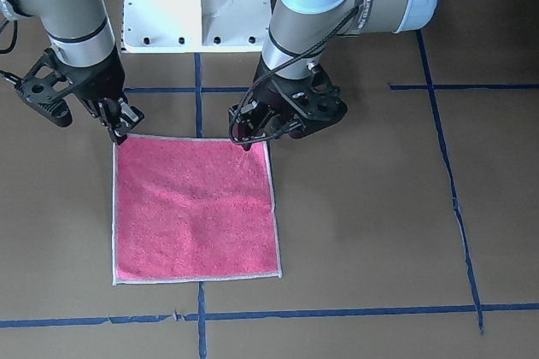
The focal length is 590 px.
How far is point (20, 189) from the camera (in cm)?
90.8
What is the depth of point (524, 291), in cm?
87.6
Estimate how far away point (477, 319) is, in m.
0.85
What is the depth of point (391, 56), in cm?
105.4
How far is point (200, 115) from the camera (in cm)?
96.9
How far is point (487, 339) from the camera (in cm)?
84.3
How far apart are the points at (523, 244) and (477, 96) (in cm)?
28.2
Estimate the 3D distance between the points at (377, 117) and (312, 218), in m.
0.23
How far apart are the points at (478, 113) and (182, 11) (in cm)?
54.4
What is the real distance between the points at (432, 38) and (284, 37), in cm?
47.8
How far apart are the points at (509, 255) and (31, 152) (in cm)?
75.6
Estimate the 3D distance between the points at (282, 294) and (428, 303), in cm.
21.2
